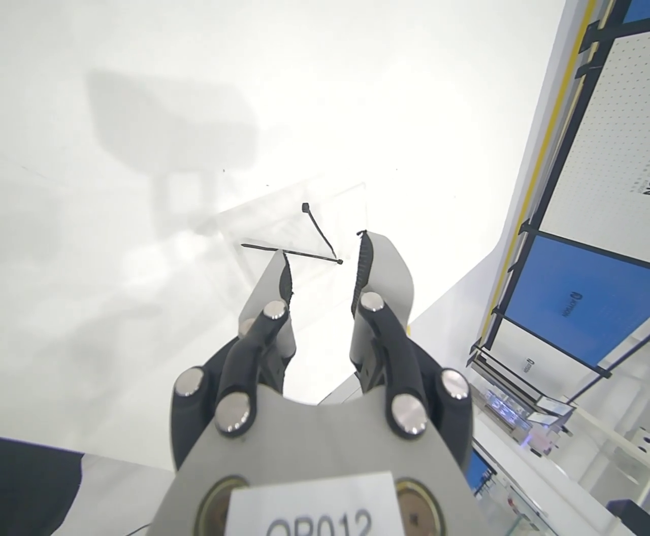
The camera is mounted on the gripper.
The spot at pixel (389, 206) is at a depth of 23.3 centimeters.
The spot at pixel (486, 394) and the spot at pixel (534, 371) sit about 113.7 centimeters from each other.
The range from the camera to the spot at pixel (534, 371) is 282.7 centimeters.
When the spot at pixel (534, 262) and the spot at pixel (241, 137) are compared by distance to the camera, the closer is the spot at pixel (241, 137).
